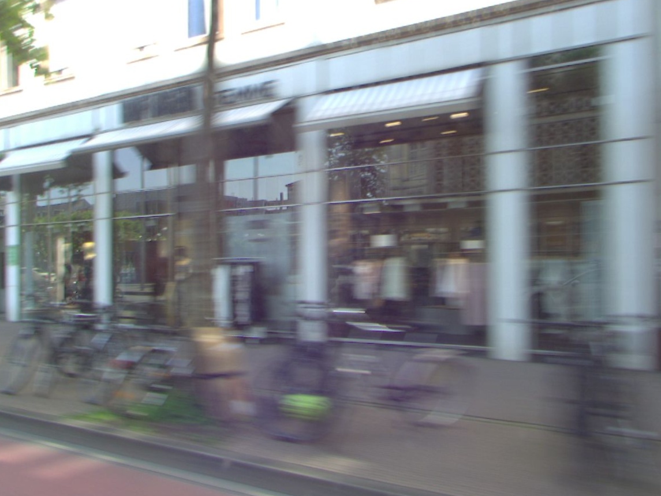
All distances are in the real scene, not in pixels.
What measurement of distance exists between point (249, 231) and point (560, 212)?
40.9ft

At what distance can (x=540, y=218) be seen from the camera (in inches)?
776

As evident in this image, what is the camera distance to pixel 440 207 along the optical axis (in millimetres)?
19023

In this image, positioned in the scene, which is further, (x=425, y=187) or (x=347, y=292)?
(x=425, y=187)

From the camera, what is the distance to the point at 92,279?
13745 mm

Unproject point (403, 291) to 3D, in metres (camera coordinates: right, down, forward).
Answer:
(1.31, 0.75, 10.23)

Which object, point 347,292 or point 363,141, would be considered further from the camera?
point 363,141

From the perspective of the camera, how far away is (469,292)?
9.35 metres

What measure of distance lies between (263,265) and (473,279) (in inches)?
150

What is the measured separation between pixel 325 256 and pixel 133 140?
449 centimetres

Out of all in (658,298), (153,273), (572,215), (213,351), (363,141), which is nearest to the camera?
(213,351)

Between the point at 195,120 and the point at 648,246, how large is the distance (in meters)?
6.18

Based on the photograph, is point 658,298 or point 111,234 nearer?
point 658,298

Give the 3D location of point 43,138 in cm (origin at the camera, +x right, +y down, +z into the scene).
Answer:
(-734, -267, 1426)

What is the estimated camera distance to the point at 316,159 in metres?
10.5

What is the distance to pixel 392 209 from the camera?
18405mm

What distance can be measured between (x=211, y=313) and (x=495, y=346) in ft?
16.4

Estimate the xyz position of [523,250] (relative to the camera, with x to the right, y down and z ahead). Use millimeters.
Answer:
(2904, 37, 8687)

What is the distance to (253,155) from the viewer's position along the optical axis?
11616 mm

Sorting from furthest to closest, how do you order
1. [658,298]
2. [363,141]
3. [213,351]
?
[363,141], [658,298], [213,351]

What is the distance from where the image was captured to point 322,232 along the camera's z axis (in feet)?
34.0

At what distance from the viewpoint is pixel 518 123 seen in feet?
29.1

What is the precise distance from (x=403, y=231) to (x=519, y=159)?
11048mm
